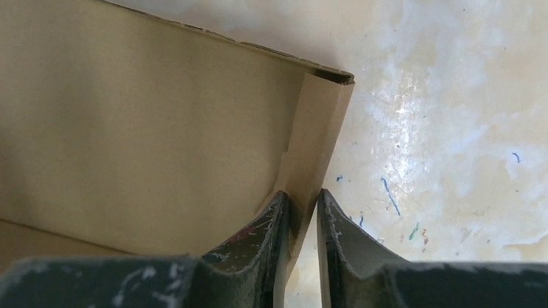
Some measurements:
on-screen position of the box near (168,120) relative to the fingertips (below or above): above
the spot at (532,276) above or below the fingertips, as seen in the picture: below
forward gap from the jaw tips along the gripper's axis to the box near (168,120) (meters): 0.032
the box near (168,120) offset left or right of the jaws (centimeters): left 6.7
